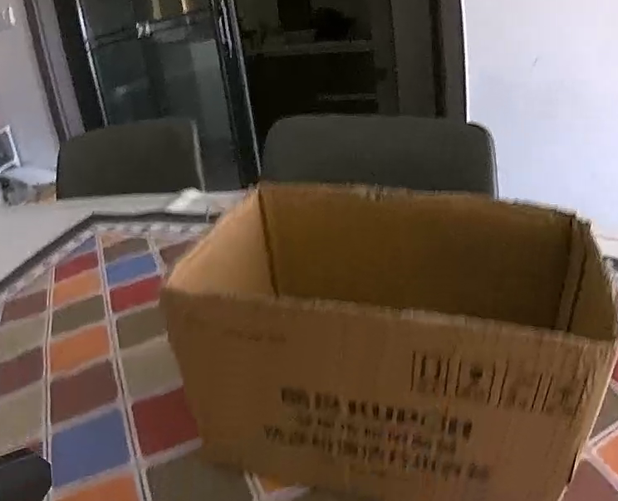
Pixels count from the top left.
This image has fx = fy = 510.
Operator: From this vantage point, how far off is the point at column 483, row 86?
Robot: about 1.31 m
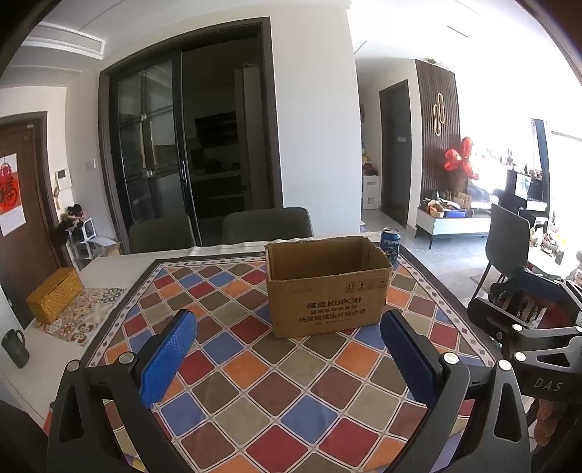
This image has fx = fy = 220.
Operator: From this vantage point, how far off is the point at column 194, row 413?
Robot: about 0.27 m
